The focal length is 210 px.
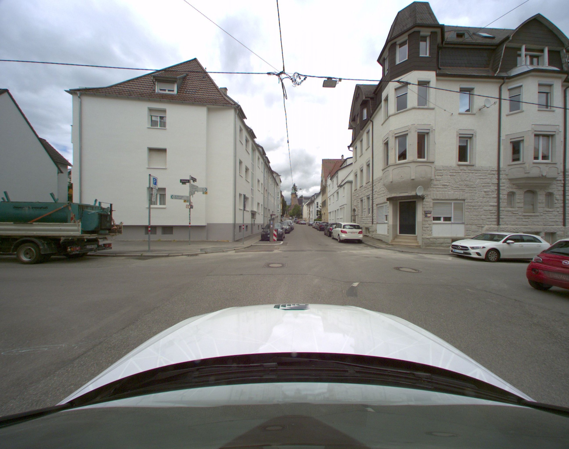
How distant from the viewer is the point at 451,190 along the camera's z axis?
45.5 feet

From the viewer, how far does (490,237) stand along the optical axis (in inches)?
452

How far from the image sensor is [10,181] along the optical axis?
1708 centimetres

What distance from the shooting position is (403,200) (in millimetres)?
14886

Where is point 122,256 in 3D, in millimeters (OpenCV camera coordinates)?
(-7491, 1469, 9601)

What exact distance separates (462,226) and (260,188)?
2015 cm

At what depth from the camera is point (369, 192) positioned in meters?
20.0

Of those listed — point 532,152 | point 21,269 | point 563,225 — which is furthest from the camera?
point 563,225

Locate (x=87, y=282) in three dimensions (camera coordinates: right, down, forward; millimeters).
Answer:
(-5019, 1452, 5329)

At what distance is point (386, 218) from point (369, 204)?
4209 mm

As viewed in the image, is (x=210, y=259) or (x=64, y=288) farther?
(x=210, y=259)

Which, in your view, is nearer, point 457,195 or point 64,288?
point 64,288

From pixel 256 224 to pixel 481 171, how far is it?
19.6 metres

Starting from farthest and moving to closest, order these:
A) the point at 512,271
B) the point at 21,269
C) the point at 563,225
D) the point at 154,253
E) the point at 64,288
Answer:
the point at 563,225, the point at 154,253, the point at 512,271, the point at 21,269, the point at 64,288

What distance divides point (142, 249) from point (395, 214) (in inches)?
619

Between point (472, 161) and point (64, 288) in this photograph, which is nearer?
point (64, 288)

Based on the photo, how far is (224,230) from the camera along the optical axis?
619 inches

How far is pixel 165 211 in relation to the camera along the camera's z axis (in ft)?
49.2

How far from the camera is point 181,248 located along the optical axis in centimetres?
1164

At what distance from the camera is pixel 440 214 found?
550 inches

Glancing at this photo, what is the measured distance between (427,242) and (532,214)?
754 cm

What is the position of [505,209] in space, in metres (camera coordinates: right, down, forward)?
(14.32, -0.91, 14.08)

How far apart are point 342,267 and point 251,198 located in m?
16.0
